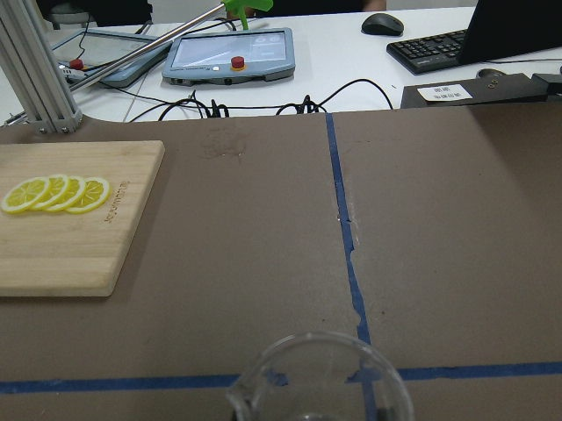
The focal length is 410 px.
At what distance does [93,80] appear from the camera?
864 mm

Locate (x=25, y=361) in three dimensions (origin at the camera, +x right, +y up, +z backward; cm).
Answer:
(-22.3, -13.3, -35.2)

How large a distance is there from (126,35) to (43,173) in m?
0.673

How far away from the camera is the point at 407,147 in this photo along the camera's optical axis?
21.33 inches

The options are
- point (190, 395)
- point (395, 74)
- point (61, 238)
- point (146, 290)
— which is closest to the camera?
point (190, 395)

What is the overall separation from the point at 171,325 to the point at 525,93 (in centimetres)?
68.4

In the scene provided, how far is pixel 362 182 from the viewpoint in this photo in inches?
19.61

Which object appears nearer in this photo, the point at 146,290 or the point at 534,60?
the point at 146,290

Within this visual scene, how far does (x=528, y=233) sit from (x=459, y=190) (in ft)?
0.283

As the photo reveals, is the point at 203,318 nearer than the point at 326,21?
Yes

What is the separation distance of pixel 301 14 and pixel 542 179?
3.365 feet

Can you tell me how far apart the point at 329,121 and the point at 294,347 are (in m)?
0.366

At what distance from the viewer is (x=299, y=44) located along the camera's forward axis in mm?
1031

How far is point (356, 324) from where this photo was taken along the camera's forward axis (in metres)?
0.363

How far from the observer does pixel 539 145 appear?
0.533 metres

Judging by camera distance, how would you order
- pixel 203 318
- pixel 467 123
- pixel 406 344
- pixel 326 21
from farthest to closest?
pixel 326 21, pixel 467 123, pixel 203 318, pixel 406 344

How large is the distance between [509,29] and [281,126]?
374 millimetres

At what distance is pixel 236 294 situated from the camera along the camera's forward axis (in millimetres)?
392

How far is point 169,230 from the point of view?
0.456 meters

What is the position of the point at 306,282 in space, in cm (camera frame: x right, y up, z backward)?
(2.3, -7.2, -39.7)

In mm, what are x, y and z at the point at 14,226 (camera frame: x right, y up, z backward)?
(-295, -19, -447)

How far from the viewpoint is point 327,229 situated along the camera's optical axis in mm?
446

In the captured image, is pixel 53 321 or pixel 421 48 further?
pixel 421 48
